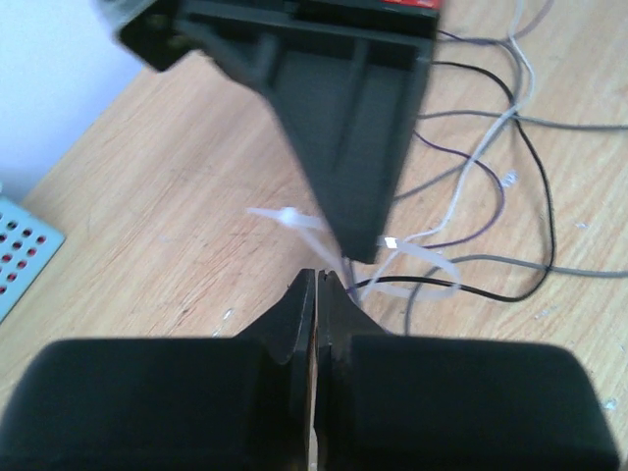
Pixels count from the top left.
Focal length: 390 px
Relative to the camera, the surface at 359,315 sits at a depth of 10 cm.
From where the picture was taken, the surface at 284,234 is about 31 cm away.
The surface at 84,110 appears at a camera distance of 56 cm.
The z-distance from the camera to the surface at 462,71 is 32 cm.
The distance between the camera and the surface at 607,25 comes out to 28 cm.
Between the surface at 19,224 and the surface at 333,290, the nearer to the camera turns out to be the surface at 333,290.
